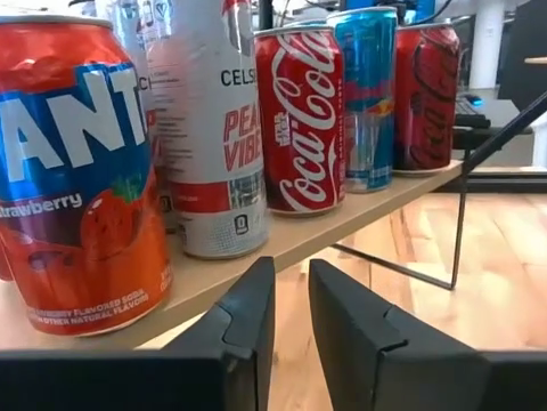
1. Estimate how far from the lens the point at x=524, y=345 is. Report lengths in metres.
0.326 m.
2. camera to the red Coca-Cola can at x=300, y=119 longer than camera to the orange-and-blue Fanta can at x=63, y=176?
Yes.
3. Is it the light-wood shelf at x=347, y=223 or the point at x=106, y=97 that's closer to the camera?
The point at x=106, y=97.
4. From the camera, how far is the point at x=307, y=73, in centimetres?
22.2 cm.
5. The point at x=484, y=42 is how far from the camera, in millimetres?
4576 mm.
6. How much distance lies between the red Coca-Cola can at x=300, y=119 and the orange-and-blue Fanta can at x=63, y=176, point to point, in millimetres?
145 mm.
